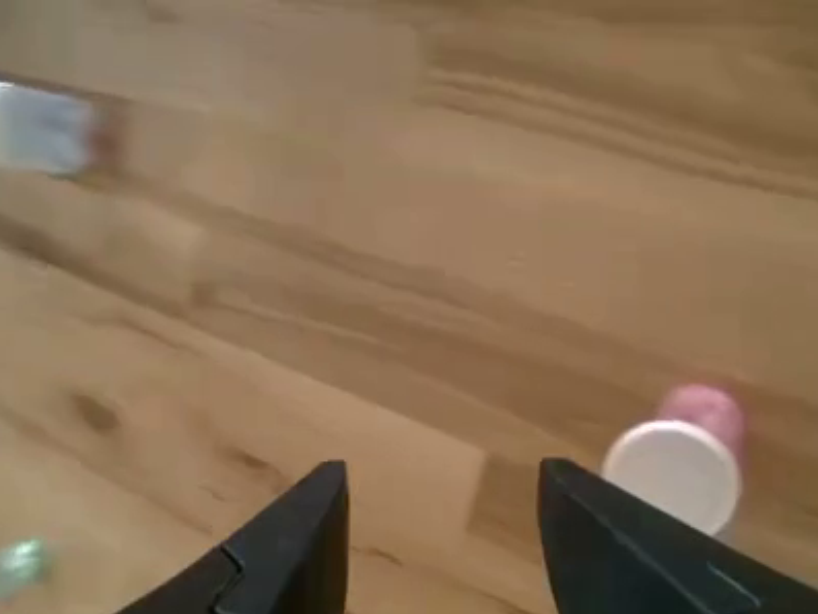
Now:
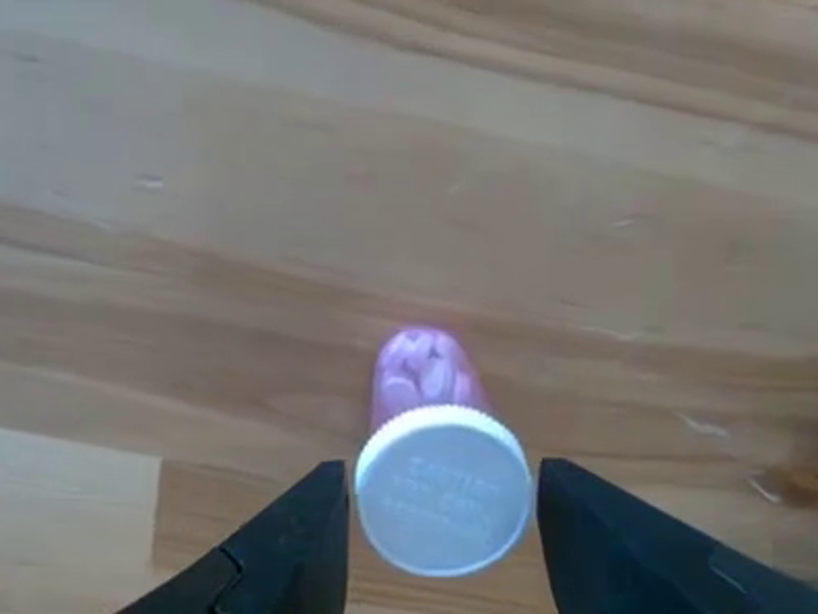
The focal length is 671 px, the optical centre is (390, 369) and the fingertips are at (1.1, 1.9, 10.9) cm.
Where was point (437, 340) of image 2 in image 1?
[716, 397]
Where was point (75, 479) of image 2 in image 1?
[428, 455]
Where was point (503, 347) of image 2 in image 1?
[775, 413]
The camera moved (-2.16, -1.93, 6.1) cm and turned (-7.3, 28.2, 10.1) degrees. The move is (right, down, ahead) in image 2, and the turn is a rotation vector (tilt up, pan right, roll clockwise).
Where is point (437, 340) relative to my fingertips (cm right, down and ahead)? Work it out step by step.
In image 1: (716, 397)
Lens distortion: small
Without the rotation = (716, 397) rotated by (7.3, -28.2, -10.1) degrees = (358, 287)
Parallax in x = 358 - 437 = -79 px
Pixels from centre = 358 - 390 = -32 px
Depth = (focal length * move right - pixels from centre * move ahead) / parallax = (671 * (-2.16) - (-32) * 6.1) / (-79) = (-1449.36 - (-195.2)) / (-79) = -1254.16 / (-79) = 15.9 cm
Right of the camera = (x - centre x) * depth / focal length = (437 - 390) * 15.9 / 671 = 1.1 cm
Down from the camera = (y - centre y) * depth / focal length = (340 - 369) * 15.9 / 671 = -0.7 cm
From the fingertips = (right, down, depth) - fingertips = (1.1, -0.7, 15.9) - (1.1, 1.9, 10.9) = (0.0, -2.6, 5.0) cm
Would closing now pinch that exact spot? no
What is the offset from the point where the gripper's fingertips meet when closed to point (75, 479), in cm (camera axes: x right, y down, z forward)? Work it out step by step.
In image 1: (428, 455)
Lens distortion: small
Without the rotation = (428, 455) rotated by (7.3, -28.2, -10.1) degrees = (89, 394)
Parallax in y = 394 - 479 = -85 px
Pixels from centre = 394 - 369 = 25 px
Depth = (focal length * move down - pixels from centre * move ahead) / parallax = (671 * (-1.93) - 25 * 6.1) / (-85) = (-1295.03 - 152.5) / (-85) = -1447.53 / (-85) = 17.0 cm
Right of the camera = (x - centre x) * depth / focal length = (75 - 390) * 17.0 / 671 = -8.0 cm
Down from the camera = (y - centre y) * depth / focal length = (479 - 369) * 17.0 / 671 = 2.8 cm
From the fingertips = (right, down, depth) - fingertips = (-8.0, 2.8, 17.0) - (1.1, 1.9, 10.9) = (-9.1, 0.9, 6.1) cm
Would closing now pinch that exact spot? no
